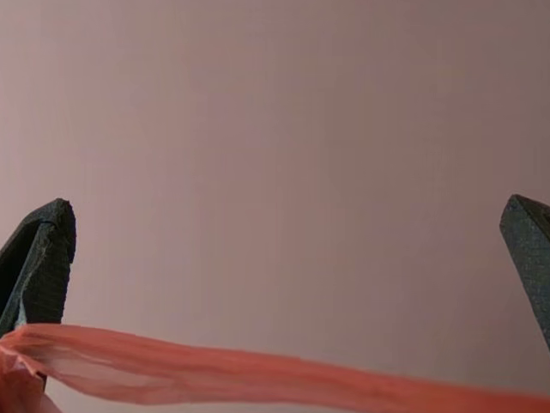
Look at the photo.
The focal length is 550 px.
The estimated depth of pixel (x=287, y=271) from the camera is 886 mm.
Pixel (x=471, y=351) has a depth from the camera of 890 mm.
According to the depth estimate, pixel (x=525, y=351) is 893 mm from the camera.
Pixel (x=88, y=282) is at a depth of 877 mm.
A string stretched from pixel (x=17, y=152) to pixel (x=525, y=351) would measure 874 mm.
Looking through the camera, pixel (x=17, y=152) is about 871 mm away.
